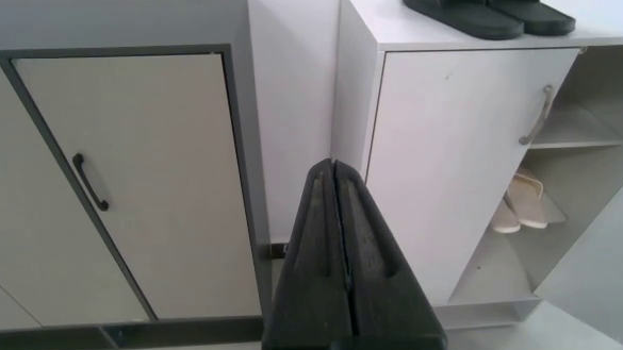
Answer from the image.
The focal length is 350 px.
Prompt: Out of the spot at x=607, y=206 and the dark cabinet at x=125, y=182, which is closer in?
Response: the dark cabinet at x=125, y=182

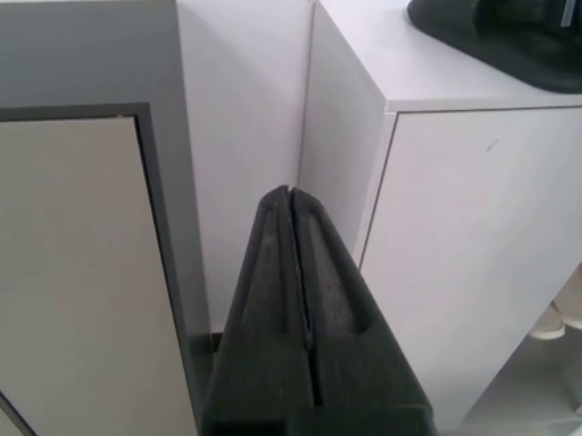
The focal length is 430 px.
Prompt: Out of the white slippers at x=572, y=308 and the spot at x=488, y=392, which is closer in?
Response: the white slippers at x=572, y=308

